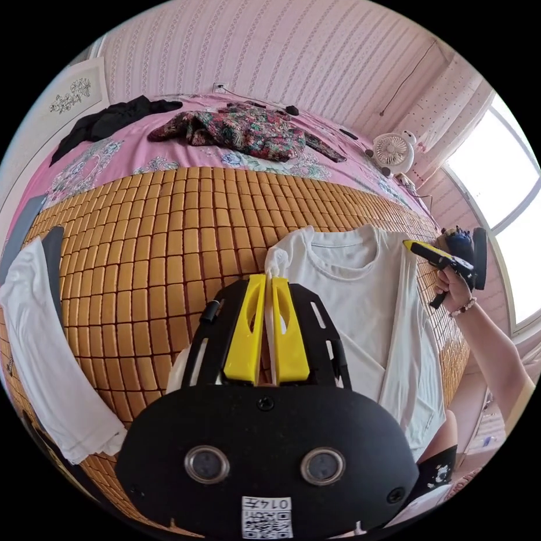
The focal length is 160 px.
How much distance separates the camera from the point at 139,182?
0.222 metres

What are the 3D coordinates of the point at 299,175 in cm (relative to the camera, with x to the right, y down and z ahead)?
(7.4, -24.2, 37.2)

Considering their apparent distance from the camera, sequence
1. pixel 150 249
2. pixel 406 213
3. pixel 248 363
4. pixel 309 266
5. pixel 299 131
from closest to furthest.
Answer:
pixel 248 363
pixel 150 249
pixel 309 266
pixel 299 131
pixel 406 213

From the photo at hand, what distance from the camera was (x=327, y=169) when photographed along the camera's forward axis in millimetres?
437

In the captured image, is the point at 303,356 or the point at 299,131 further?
the point at 299,131

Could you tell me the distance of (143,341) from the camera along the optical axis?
14.1 cm

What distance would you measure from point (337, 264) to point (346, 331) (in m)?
0.115

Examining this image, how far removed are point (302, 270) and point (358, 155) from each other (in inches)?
32.49

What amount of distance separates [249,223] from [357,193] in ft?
1.258

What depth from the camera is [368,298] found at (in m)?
0.275

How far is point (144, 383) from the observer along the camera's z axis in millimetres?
121

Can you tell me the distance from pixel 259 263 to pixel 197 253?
85 mm

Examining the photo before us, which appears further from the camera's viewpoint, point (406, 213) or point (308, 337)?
point (406, 213)

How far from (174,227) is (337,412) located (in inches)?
10.21

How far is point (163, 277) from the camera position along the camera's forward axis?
0.178 metres

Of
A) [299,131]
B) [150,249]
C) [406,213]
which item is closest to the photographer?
[150,249]

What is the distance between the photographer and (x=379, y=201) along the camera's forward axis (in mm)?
465

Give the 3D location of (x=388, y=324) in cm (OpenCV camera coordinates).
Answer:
(23.5, 10.7, 26.4)

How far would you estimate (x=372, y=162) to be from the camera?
2.312 ft

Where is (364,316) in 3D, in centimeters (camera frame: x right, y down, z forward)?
(16.7, 8.2, 25.6)

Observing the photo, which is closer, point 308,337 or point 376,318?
point 308,337

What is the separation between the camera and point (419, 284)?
1.136ft

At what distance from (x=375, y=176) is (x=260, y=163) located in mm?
607
